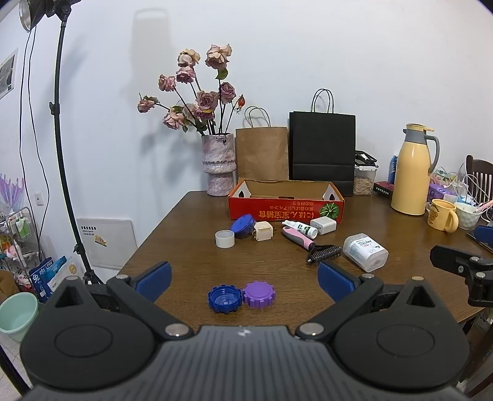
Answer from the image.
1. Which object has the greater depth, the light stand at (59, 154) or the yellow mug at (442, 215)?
The light stand.
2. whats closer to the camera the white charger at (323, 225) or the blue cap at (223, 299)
The blue cap is closer to the camera.
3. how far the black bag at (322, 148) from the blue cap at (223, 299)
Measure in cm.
They're about 67.0cm apart.
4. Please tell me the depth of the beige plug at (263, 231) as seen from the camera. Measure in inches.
The beige plug at (263, 231) sits about 20.9in away.
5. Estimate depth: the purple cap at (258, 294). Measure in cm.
The depth is 33.9cm.
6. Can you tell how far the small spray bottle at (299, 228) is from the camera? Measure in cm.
Looks like 54.6cm.
